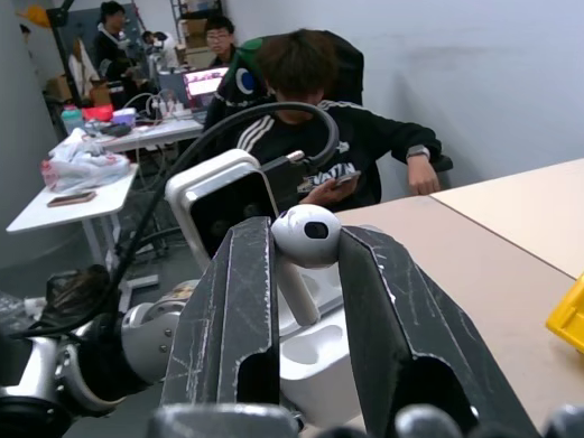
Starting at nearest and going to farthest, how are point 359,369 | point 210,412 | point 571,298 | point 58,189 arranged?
point 210,412, point 359,369, point 571,298, point 58,189

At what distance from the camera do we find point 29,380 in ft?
0.961

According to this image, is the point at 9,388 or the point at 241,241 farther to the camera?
the point at 9,388

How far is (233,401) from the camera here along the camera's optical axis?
0.055 metres

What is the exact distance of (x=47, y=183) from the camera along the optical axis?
5.313ft

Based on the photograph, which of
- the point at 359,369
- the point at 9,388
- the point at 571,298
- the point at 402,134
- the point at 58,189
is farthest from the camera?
the point at 58,189

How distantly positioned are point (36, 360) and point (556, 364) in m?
0.405

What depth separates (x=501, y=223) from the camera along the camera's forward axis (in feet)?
2.089

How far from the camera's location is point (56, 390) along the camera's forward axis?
11.78 inches

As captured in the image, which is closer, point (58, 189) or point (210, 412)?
point (210, 412)

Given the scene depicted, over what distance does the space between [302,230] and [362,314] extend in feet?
0.088

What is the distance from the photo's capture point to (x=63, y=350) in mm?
308

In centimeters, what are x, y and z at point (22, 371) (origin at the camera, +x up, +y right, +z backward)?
(-10.4, -18.3, -29.4)

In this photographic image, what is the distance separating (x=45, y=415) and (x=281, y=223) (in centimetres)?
28.3

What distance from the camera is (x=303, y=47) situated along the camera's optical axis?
115.7 centimetres

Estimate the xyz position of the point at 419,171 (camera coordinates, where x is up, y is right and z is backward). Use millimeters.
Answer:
(119, 318, -1119)

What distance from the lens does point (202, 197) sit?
0.196m

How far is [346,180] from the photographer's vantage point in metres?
1.312

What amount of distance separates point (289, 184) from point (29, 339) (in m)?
0.231

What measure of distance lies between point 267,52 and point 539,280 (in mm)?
920

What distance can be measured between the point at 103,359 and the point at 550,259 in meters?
0.496

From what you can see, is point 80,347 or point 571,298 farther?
point 571,298

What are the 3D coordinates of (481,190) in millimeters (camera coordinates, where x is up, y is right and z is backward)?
(48, 317, -754)
